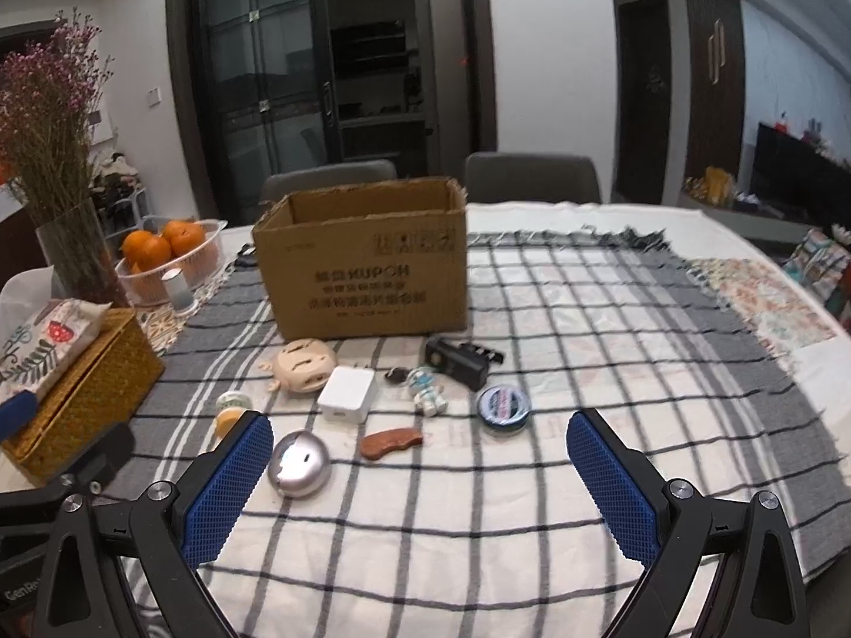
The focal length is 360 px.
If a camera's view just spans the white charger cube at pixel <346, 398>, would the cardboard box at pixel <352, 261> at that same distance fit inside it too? no
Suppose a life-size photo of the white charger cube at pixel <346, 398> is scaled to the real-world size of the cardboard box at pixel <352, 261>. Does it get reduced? no
